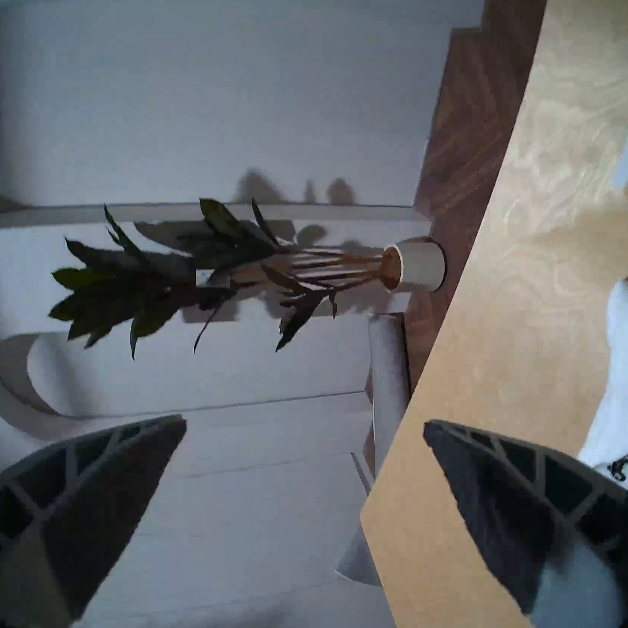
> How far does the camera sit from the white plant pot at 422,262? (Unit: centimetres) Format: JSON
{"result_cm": 151.2}
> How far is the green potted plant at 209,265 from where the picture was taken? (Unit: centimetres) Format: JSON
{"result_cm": 138.4}
